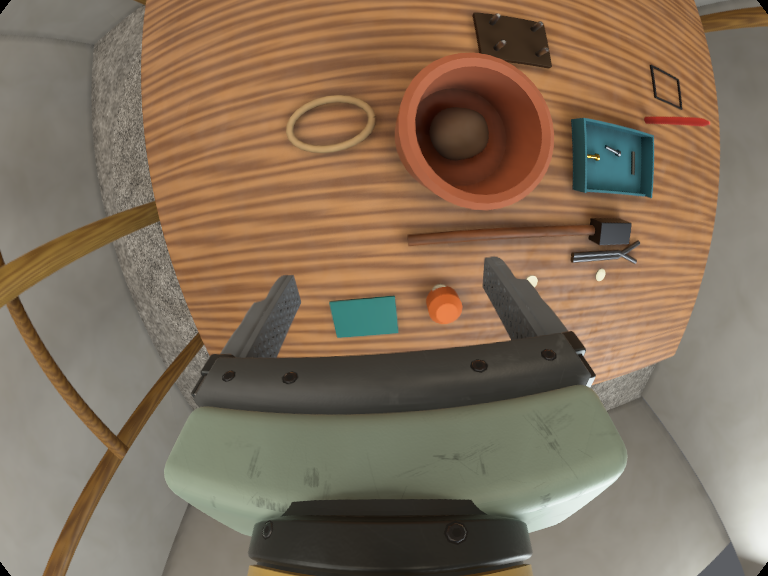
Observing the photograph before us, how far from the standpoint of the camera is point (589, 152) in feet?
1.236

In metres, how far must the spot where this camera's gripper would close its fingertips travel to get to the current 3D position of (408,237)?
0.291

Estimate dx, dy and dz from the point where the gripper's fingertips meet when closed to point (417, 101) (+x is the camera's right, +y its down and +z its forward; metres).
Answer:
(0.033, -0.195, 0.093)

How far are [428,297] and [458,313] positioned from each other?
6.1 cm

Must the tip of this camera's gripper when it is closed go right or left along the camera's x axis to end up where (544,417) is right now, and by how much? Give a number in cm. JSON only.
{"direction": "right", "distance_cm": 3.2}

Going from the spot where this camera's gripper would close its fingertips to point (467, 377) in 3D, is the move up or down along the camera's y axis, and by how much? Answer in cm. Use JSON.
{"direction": "down", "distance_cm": 2.7}

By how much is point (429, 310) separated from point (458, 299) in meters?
0.053

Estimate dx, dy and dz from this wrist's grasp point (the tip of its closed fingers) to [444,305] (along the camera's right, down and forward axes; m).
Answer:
(0.097, 0.033, 0.298)

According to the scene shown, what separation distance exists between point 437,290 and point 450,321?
58mm

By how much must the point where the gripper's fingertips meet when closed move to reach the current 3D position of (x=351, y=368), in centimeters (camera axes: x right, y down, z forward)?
(-1.2, 2.6, -9.0)

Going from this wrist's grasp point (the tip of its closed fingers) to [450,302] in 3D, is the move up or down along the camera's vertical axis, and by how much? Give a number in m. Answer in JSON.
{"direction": "down", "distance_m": 0.028}

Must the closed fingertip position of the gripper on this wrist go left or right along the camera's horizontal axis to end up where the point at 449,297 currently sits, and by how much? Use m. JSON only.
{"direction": "right", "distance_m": 0.106}

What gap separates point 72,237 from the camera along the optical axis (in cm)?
50.3

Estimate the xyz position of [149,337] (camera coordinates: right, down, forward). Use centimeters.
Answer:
(-164.7, 34.8, 149.9)

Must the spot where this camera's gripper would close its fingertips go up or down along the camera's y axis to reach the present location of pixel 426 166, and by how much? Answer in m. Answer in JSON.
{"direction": "up", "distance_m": 0.128}

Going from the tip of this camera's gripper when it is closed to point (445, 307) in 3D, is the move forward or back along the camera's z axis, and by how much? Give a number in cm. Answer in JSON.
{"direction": "forward", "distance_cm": 29.9}

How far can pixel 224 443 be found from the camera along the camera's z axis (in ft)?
0.171

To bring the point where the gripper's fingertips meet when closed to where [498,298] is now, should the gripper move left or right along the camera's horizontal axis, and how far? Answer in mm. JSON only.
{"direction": "right", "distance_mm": 54}

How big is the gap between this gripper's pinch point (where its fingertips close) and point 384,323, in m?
0.367

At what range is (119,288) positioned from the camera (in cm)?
126.0
